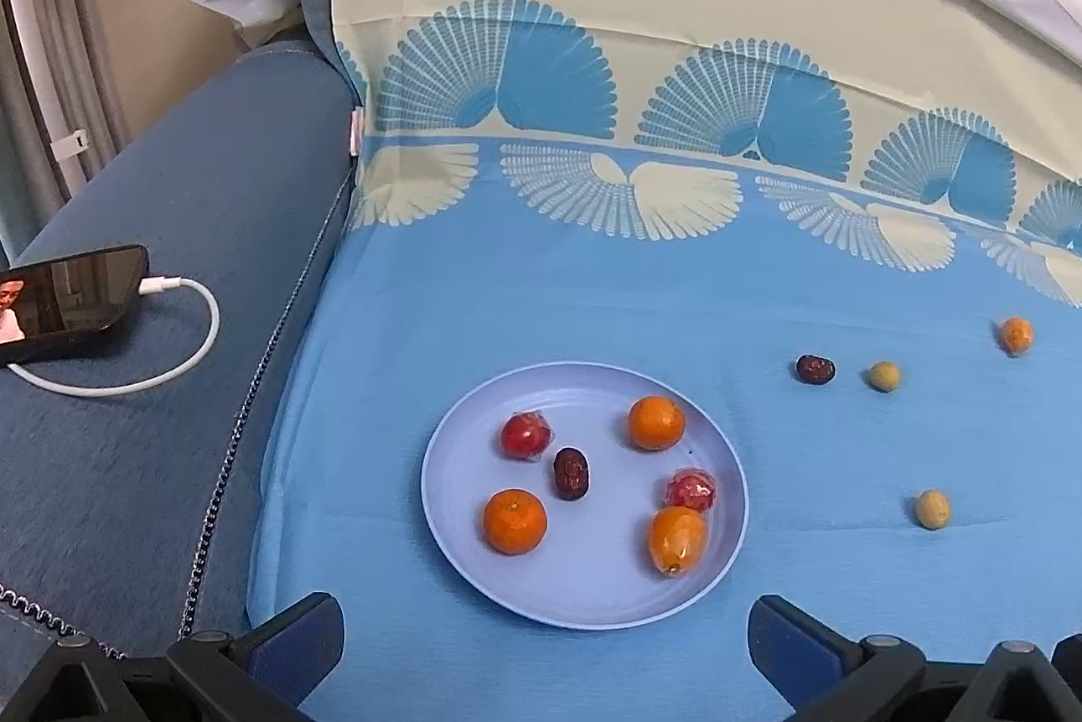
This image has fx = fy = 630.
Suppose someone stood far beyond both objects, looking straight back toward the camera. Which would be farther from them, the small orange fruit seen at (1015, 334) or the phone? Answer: the phone
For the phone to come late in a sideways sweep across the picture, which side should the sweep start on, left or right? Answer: right
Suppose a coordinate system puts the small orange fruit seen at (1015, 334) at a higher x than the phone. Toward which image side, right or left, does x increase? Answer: right
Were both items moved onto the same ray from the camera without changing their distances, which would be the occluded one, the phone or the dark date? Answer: the dark date
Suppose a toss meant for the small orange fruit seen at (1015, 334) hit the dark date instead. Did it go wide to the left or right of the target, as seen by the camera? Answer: left
